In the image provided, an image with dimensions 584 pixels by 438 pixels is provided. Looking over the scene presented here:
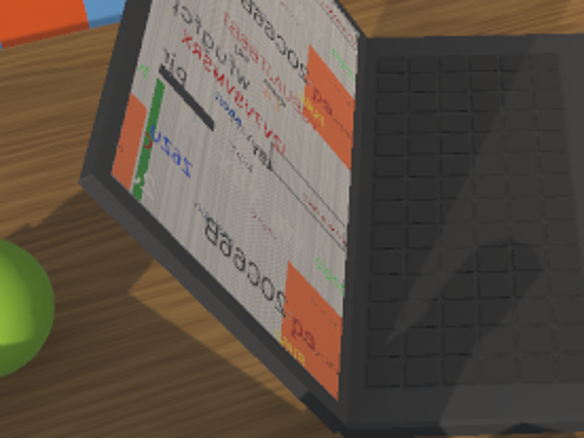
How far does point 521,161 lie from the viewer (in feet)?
2.72

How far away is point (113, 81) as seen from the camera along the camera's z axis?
0.65 m

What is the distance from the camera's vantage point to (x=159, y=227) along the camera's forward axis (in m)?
0.63

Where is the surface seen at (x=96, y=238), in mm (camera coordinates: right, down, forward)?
(-107, 10, 836)

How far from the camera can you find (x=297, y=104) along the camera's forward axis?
79.7 cm

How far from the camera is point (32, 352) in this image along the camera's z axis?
29.54 inches

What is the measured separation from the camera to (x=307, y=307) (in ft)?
2.36

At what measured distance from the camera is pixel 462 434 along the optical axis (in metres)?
0.71

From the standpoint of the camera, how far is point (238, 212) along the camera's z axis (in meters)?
0.69

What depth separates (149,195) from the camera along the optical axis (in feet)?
2.07
